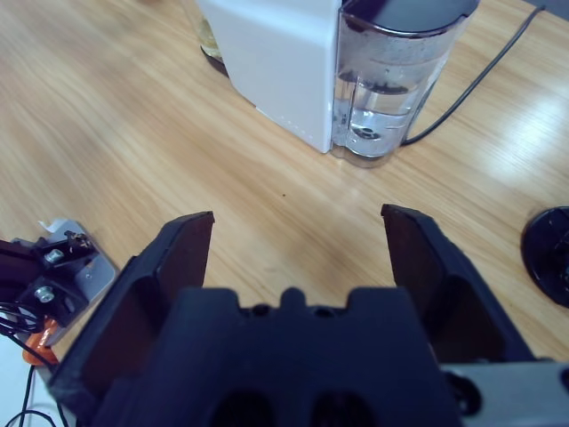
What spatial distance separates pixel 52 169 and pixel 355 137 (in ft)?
1.372

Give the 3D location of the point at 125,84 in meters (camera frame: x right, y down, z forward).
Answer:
(-0.260, -0.221, 0.409)

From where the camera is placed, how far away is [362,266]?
11.18 inches

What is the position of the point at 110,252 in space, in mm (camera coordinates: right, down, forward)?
(-218, 31, 317)

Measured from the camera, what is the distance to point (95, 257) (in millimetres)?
307

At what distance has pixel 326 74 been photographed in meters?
0.224

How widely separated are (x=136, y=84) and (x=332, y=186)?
1.147 feet

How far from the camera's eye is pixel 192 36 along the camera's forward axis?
17.02 inches

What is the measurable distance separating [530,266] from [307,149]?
0.273 metres

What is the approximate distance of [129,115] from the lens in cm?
38.8

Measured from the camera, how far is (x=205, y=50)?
376mm

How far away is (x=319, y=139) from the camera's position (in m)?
0.310

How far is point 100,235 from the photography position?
32.6 cm

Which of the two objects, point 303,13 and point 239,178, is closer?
point 303,13

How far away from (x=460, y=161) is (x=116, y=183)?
43.5cm

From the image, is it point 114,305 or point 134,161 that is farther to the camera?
point 134,161

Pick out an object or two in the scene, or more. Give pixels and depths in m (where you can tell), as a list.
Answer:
- white coffee machine (271, 53): 0.254 m
- black cable (473, 86)
